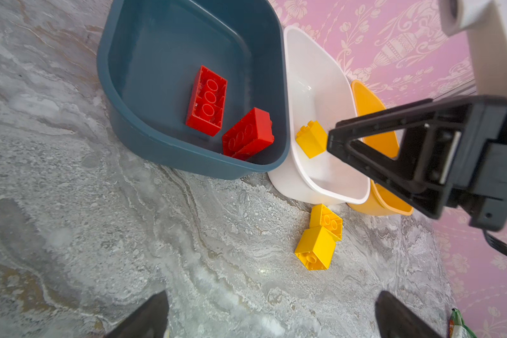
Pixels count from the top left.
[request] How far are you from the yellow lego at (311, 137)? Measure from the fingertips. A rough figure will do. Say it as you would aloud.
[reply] Twenty-six centimetres.
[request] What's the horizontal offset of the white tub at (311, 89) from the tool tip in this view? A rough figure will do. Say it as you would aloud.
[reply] Right eight centimetres.
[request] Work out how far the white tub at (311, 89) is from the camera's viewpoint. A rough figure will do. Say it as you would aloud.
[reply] Forty-one centimetres.
